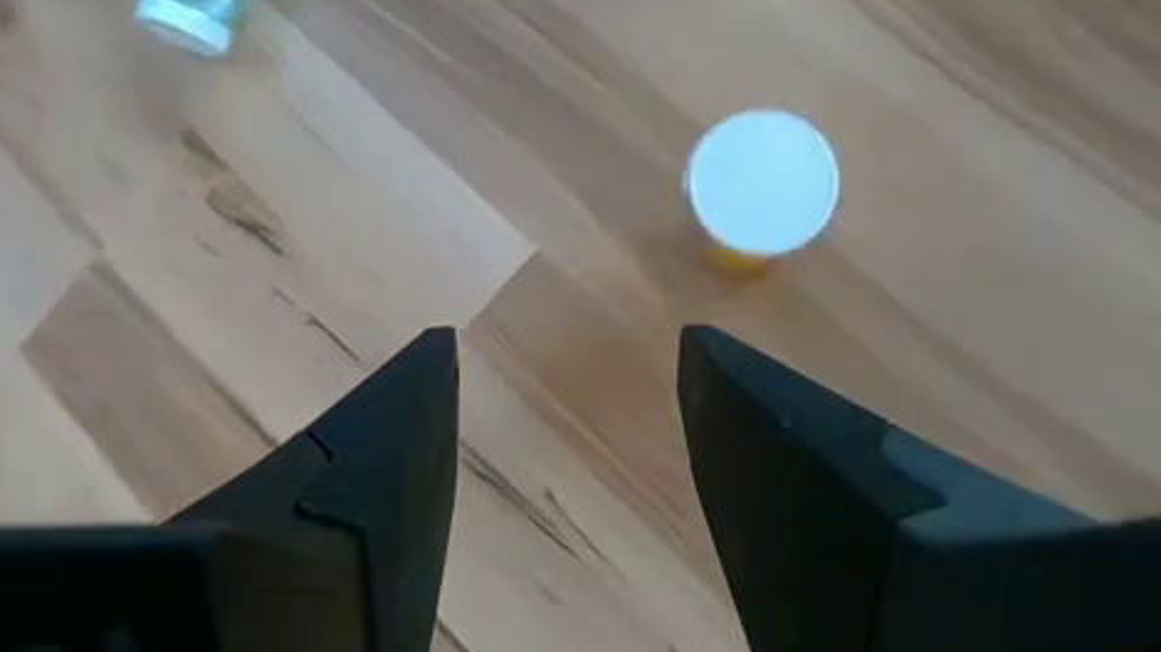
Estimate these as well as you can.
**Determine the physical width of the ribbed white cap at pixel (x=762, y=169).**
2.6 centimeters

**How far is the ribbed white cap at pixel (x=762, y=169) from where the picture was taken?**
14.1 centimeters

